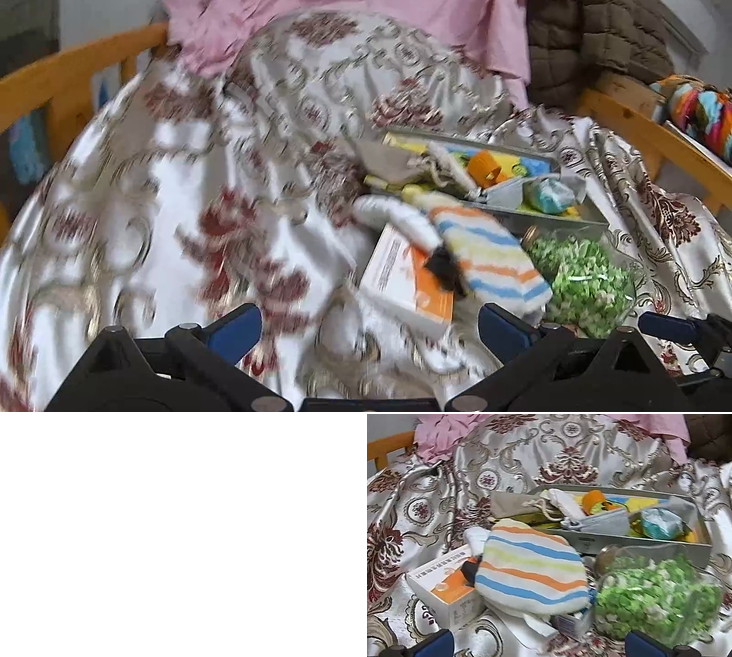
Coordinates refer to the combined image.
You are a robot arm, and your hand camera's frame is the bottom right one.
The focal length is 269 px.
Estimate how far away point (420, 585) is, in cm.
26.4
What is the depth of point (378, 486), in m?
0.474
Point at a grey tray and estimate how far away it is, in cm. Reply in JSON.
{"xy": [700, 553], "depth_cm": 31.2}
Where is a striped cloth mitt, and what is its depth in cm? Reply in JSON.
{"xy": [530, 571], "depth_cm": 28.5}
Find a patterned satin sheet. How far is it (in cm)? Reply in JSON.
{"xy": [392, 518], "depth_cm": 39.5}
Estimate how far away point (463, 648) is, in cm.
24.0
